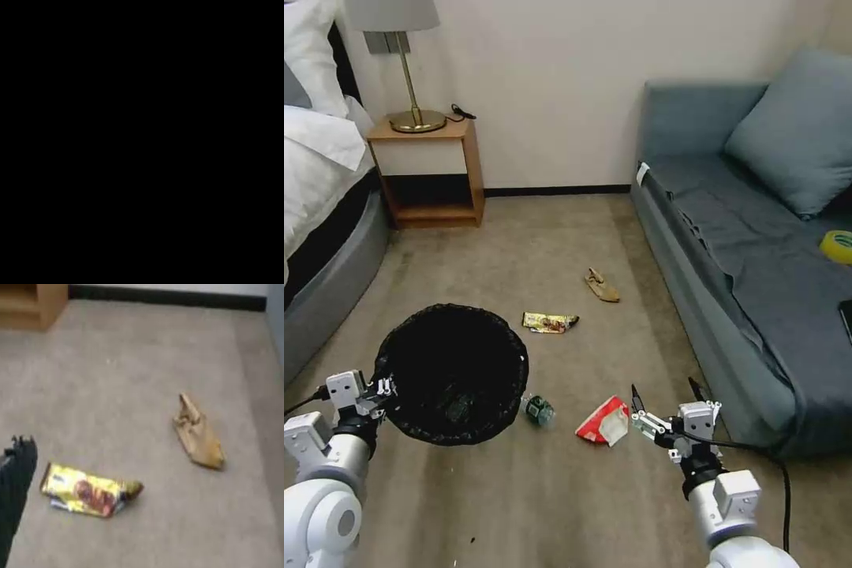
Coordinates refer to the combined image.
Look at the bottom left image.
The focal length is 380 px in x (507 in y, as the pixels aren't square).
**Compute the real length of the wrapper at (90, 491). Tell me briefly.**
It comes to about 17.8 cm.

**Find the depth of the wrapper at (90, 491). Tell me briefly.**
74.5 cm or so.

